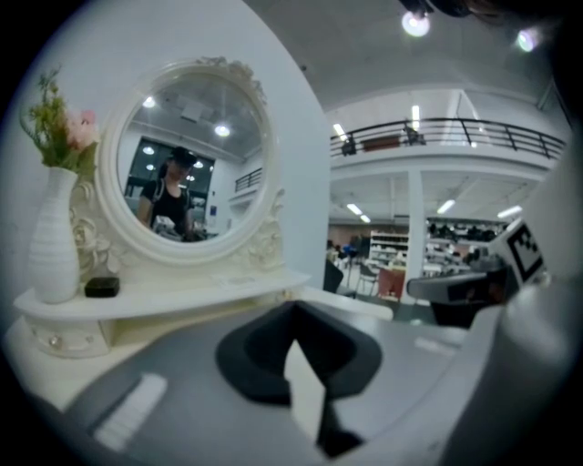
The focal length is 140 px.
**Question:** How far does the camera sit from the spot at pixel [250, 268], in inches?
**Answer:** 16.9

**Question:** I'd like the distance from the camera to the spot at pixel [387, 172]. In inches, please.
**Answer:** 86.8

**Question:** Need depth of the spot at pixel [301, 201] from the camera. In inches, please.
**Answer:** 27.4

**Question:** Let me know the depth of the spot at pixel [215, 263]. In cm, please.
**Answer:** 33.9

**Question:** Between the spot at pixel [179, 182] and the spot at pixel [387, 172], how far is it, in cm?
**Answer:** 304.9

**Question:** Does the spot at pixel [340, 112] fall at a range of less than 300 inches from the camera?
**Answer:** Yep.

